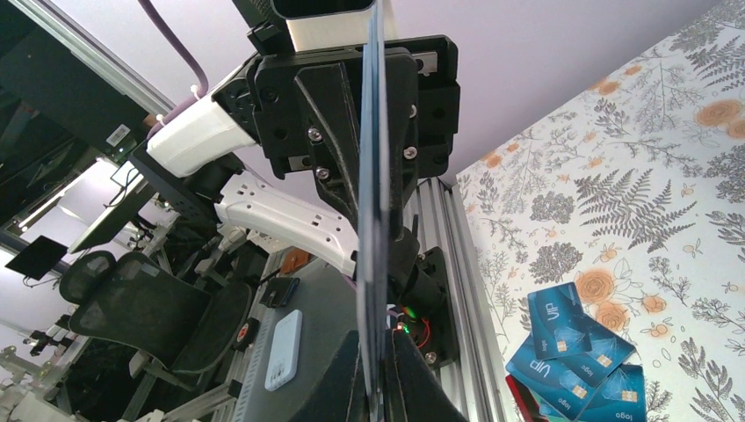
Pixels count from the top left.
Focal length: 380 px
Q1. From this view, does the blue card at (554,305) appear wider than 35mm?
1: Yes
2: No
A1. 1: Yes

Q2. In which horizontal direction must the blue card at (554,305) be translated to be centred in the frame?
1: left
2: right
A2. 1: left

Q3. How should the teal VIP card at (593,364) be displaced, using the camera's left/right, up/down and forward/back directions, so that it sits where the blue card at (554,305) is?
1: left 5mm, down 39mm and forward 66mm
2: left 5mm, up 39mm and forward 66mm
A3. 2: left 5mm, up 39mm and forward 66mm

